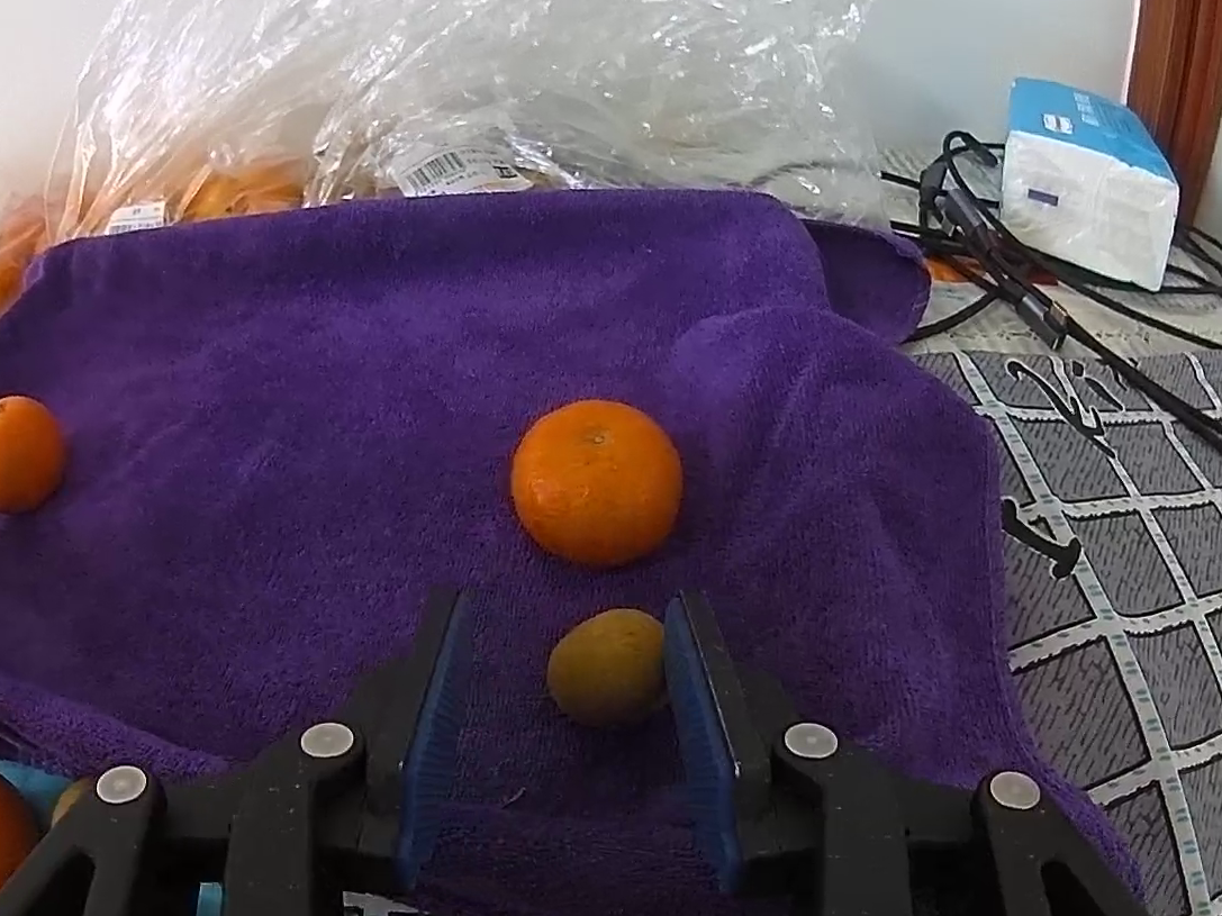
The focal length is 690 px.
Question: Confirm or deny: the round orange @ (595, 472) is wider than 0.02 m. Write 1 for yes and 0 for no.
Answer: 1

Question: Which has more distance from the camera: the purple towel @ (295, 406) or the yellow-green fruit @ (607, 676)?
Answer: purple towel

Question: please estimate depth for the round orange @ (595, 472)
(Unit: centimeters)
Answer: 14.9

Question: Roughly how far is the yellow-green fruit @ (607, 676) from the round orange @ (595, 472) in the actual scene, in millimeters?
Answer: 45

